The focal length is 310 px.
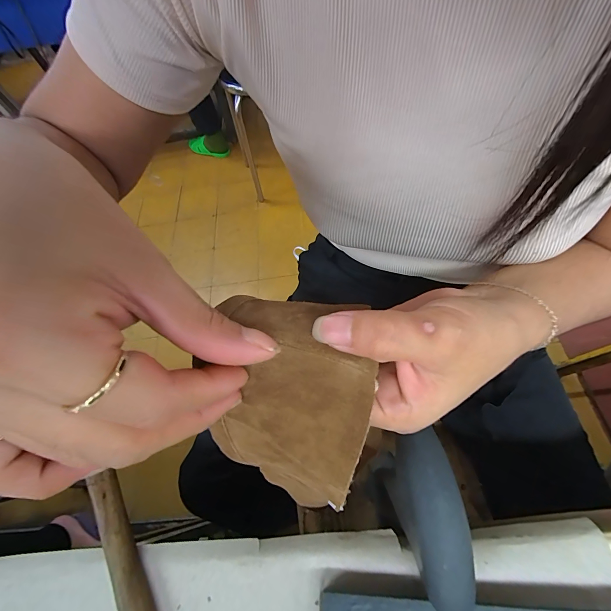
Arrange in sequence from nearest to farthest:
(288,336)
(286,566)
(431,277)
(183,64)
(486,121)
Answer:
(288,336) → (486,121) → (183,64) → (286,566) → (431,277)

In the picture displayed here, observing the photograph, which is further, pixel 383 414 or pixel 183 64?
pixel 183 64

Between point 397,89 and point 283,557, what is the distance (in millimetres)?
351

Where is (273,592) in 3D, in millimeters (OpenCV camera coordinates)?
(-26, 232, 254)

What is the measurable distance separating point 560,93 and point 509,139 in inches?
1.04

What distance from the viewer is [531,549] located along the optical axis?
247mm

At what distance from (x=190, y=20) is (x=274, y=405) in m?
0.219

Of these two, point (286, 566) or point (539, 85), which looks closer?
point (539, 85)

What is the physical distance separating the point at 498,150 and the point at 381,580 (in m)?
0.319

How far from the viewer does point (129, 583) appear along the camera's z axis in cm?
25.6

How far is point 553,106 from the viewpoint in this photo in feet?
0.488

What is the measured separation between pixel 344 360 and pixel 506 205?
0.145 m

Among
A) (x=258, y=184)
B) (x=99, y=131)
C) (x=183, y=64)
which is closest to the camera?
(x=183, y=64)

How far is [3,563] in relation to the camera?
286 mm

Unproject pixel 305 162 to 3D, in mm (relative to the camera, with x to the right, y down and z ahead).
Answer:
(0, -104, 228)

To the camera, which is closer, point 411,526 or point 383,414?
point 383,414

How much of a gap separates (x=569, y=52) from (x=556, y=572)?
34.0 centimetres

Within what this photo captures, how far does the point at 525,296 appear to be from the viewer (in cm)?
18.1

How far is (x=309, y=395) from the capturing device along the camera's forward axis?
0.132 m

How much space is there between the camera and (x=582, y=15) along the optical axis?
12.8cm

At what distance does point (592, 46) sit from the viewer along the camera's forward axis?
0.426 feet

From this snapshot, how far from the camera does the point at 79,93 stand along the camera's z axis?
22.5 centimetres

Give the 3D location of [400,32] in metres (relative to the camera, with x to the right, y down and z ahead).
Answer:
(0.048, -0.139, 0.160)
